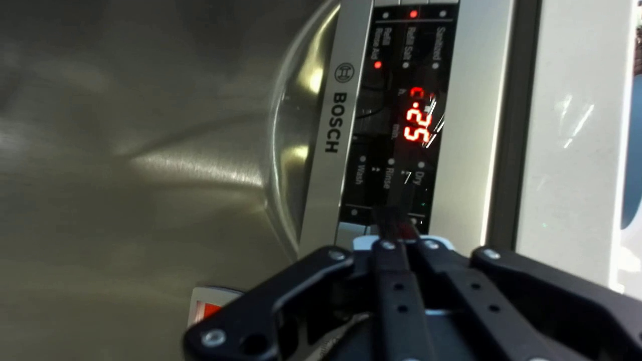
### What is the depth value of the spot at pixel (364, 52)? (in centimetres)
about 20.1 centimetres

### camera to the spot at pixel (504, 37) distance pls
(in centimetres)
about 18.0 centimetres

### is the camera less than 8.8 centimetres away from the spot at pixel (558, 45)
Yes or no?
no

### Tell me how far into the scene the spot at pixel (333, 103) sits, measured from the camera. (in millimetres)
about 203 millimetres

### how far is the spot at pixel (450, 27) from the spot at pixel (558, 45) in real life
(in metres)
about 0.053 metres

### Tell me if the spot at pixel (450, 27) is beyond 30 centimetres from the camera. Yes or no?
no

